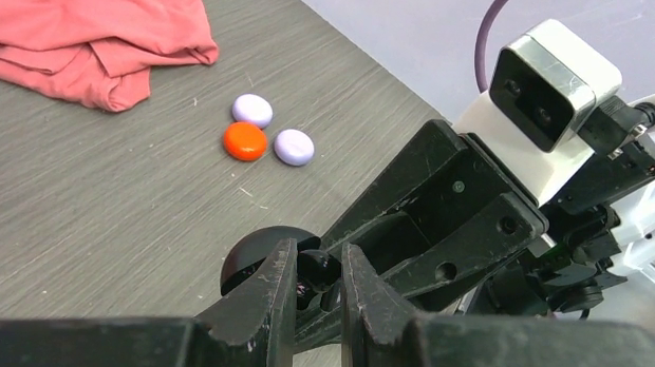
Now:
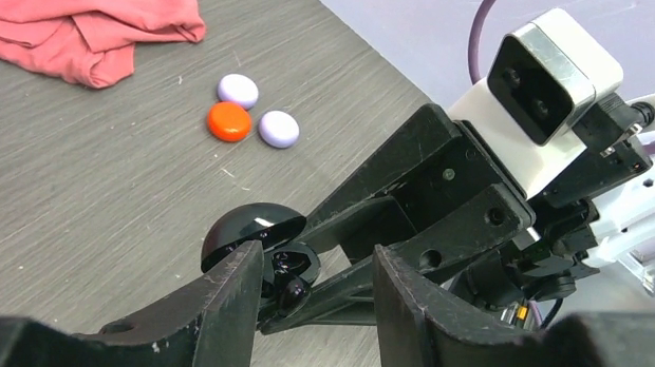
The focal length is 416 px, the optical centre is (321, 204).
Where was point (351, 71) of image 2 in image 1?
[361, 88]
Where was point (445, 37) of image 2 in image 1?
[452, 52]
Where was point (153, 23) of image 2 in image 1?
[168, 47]
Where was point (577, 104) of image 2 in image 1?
moved
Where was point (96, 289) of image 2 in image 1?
[120, 312]
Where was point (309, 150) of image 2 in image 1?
[324, 167]
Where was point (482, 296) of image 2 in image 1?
[505, 309]
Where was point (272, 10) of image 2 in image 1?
[281, 31]
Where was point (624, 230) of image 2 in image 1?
[648, 235]
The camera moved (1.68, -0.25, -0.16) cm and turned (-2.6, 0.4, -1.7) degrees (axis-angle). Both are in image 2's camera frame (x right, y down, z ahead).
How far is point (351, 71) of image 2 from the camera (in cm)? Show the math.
In image 1: (361, 88)
Lens distortion: small
With the camera's turn undone = (361, 88) rotated by (2.6, -0.4, 1.7) degrees = (362, 69)
Shift in x = 362 − 351 = 11 px
Pixels from centre = 362 − 321 = 41 px
Depth = (focal length × move right − pixels from centre × move ahead) ÷ shift = (416 × 1.68 − 41 × (-0.16)) ÷ 11 = (698.88 − (-6.56)) ÷ 11 = 705.44 ÷ 11 = 64.1 cm
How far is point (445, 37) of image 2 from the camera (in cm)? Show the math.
In image 1: (452, 52)
Lens distortion: small
With the camera's turn undone = (452, 52) rotated by (2.6, -0.4, 1.7) degrees = (456, 35)
Shift in x = 456 − 445 = 11 px
Pixels from centre = 456 − 321 = 135 px
Depth = (focal length × move right − pixels from centre × move ahead) ÷ shift = (416 × 1.68 − 135 × (-0.16)) ÷ 11 = (698.88 − (-21.6)) ÷ 11 = 720.48 ÷ 11 = 65.5 cm
